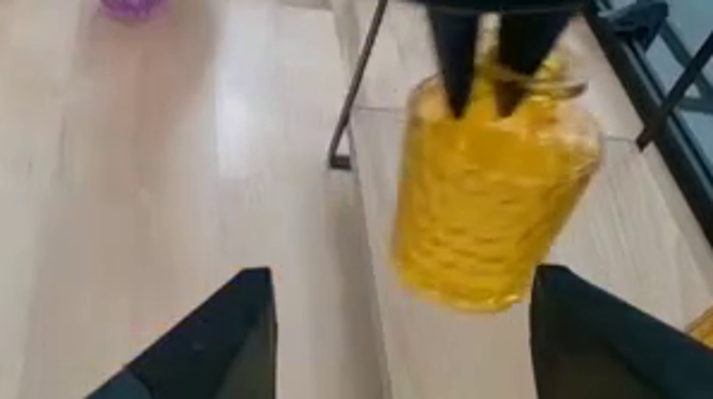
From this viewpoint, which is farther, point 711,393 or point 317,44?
point 317,44

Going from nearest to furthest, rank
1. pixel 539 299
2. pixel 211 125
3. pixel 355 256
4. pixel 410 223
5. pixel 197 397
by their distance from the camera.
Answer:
1. pixel 197 397
2. pixel 539 299
3. pixel 410 223
4. pixel 355 256
5. pixel 211 125

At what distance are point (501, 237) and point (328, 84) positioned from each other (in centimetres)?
28.9

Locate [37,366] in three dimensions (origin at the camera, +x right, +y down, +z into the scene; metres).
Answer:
(-0.149, 0.078, 0.357)

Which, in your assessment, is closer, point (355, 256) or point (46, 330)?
point (46, 330)

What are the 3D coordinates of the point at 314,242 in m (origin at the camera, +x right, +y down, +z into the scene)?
(-0.025, 0.025, 0.452)

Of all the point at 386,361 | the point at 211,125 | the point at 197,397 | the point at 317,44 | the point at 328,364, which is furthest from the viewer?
the point at 317,44

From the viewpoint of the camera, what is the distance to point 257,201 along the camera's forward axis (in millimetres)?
461

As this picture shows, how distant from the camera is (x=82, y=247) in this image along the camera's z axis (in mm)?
408

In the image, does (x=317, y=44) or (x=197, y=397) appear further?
(x=317, y=44)

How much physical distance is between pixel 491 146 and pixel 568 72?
0.040 m

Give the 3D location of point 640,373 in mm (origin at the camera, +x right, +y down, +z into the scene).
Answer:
(27, 17, 76)

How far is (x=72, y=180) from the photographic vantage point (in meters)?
0.436

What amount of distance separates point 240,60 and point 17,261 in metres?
0.221

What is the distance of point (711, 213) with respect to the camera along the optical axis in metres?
0.533

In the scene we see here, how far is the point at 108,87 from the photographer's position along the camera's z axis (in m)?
0.494

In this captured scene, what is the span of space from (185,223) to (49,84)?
0.454ft

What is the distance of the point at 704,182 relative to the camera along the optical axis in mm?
546

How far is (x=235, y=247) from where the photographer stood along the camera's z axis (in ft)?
1.426

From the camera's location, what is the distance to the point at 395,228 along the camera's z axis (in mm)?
320

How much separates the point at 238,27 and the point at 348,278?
0.233 metres

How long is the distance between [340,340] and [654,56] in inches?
16.90

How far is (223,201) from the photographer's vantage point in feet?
1.490
